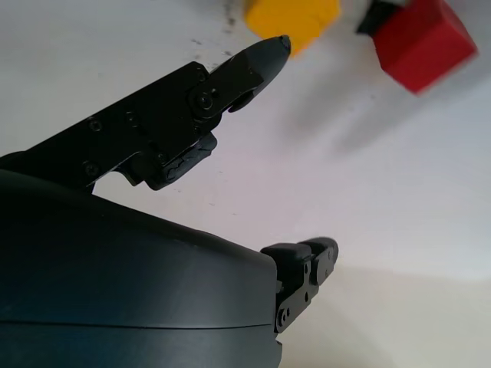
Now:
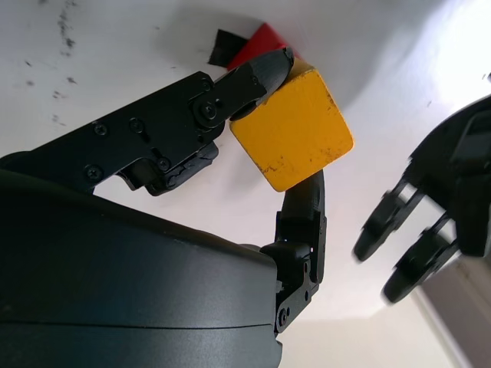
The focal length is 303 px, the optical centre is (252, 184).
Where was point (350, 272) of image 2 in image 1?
[471, 234]
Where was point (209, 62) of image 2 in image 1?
[356, 31]
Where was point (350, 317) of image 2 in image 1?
[461, 275]
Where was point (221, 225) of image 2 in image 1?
[342, 178]
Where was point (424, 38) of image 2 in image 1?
out of view
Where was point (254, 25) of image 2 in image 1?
out of view
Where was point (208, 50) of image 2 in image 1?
[358, 20]
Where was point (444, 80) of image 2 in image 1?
out of view
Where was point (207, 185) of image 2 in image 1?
[335, 143]
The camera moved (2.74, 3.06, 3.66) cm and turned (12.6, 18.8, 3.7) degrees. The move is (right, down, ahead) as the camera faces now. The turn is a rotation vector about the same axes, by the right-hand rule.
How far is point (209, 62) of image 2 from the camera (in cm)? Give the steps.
In image 1: (356, 31)
Lens distortion: small
Corrected for the turn = (356, 31) rotated by (-12.6, -18.8, -3.7) degrees = (242, 110)
Disparity in y = 110 - 62 = 48 px
Pixels from centre = 110 - 184 = -74 px
Depth = (focal length · move down - pixels from centre · move ahead) / disparity = (303 · 3.06 - (-74) · 3.66) / 48 = (927.18 - (-270.84)) / 48 = 1198.02 / 48 = 25.0 cm
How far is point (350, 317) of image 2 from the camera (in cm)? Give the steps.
In image 1: (461, 275)
Lens distortion: small
Corrected for the turn = (461, 275) rotated by (-12.6, -18.8, -3.7) degrees = (355, 323)
Disparity in y = 323 - 317 = 6 px, too small to triangulate
Depth ≈ 80.5 cm
